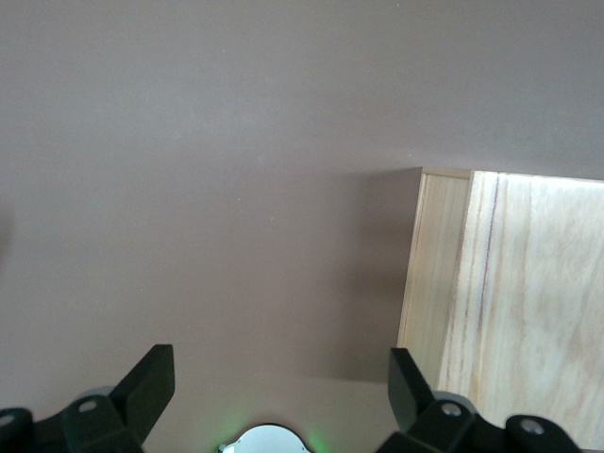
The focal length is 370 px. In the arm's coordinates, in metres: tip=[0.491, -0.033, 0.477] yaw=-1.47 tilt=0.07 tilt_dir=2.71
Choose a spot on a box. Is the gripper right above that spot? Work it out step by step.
Box: at (510, 302)
Spot straight below the gripper: (308, 225)
Offset right in the picture ≈ 0.248 m
Offset up in the picture ≈ -0.068 m
Picture right, in the arm's axes = (cos(yaw), sin(yaw)) = (cos(-1.47), sin(-1.47)) = (0.101, -0.995)
Picture up, in the arm's axes = (-sin(yaw), cos(yaw)) = (0.995, 0.101)
Move = offset right × picture right + offset up × picture up = 0.248 × (0.101, -0.995) + (-0.068) × (0.995, 0.101) = (-0.043, -0.254) m
Target = tip + move = (0.491, -0.033) + (-0.043, -0.254) = (0.448, -0.287) m
Length of the move = √((-0.043)² + (-0.254)²) = 0.258 m
Lined up (within 0.02 m)? 0.258 ≥ 0.02, so no
